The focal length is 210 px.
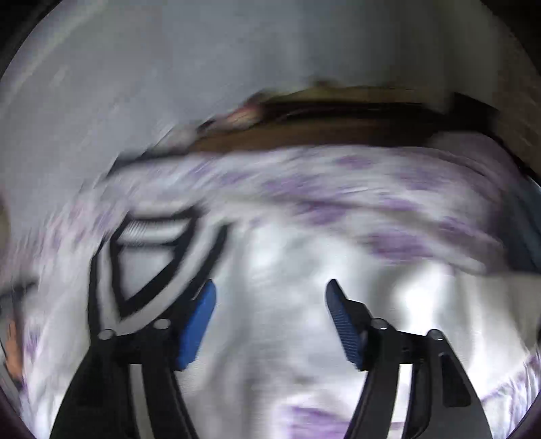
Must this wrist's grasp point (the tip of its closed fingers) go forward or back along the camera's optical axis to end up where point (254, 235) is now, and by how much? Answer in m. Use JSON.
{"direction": "forward", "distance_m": 0.068}

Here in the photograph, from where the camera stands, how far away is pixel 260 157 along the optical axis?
0.912 feet

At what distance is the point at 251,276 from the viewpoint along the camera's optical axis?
0.158 m

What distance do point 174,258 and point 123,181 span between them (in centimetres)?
30.0

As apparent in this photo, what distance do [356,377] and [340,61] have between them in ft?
1.647

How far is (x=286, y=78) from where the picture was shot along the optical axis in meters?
0.336

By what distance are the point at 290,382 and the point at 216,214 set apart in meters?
0.184

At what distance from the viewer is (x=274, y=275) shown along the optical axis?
6.10 inches

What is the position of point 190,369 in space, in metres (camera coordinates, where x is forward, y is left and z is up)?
(0.107, 0.054, -0.093)

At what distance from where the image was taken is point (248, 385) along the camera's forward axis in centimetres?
9.5

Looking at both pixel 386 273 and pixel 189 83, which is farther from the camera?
pixel 189 83

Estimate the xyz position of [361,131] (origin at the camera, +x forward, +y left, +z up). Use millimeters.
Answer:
(417, -210, 231)

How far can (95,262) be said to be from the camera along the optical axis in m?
0.201

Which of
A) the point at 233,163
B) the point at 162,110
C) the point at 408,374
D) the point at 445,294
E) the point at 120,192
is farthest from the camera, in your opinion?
the point at 162,110

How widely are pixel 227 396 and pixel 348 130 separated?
50.7 cm

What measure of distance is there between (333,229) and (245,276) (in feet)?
0.296

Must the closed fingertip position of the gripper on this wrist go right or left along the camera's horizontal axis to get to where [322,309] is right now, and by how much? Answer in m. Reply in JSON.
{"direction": "right", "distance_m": 0.034}

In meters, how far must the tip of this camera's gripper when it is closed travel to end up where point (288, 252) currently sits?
0.049

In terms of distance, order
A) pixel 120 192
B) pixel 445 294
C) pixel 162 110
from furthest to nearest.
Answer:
pixel 162 110, pixel 120 192, pixel 445 294

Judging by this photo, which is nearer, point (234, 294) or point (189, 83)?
point (234, 294)

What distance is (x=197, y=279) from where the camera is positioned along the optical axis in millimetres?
173

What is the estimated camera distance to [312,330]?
0.124 meters

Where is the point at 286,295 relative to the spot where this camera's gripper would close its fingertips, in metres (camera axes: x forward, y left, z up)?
(0.012, -0.010, -0.009)

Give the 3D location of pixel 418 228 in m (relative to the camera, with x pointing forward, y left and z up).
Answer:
(0.156, -0.134, 0.001)

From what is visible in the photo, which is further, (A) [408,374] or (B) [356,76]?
(B) [356,76]

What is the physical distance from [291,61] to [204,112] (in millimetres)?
227

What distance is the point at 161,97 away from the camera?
379 millimetres
